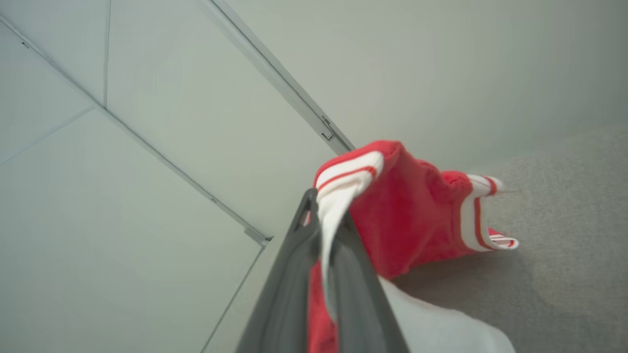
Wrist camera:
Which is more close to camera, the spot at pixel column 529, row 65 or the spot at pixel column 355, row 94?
The spot at pixel column 529, row 65.

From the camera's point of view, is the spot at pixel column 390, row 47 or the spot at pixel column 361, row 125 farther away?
The spot at pixel column 361, row 125.

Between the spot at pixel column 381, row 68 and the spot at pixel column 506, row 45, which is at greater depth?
The spot at pixel column 381, row 68.

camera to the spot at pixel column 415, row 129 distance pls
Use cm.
62.6 cm.

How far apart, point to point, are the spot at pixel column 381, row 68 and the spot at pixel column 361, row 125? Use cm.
16.9 cm.

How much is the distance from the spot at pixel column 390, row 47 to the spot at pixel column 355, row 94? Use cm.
14.0 cm.

